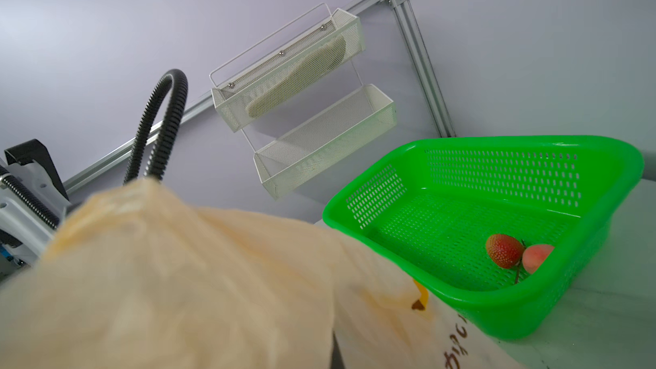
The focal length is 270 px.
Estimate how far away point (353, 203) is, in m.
0.555
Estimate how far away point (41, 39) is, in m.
0.583
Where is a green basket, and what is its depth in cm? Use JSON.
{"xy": [446, 191], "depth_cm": 52.8}
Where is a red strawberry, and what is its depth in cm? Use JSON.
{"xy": [505, 249], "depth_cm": 33.1}
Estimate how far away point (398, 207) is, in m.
0.568
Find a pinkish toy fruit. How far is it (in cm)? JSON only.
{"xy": [537, 252], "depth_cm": 29.9}
